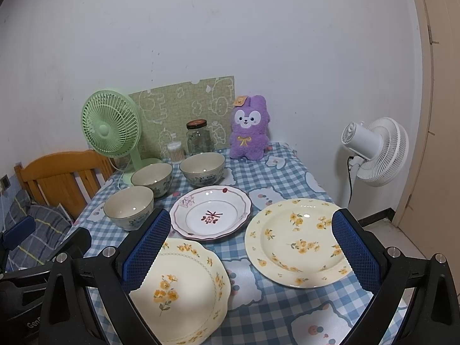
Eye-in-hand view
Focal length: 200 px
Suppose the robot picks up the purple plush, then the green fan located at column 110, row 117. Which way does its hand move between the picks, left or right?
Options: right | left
left

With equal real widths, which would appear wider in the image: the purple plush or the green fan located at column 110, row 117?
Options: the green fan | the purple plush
the green fan

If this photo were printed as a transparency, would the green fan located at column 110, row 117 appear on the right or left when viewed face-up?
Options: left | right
left

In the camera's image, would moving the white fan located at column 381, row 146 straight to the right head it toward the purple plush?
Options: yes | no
no

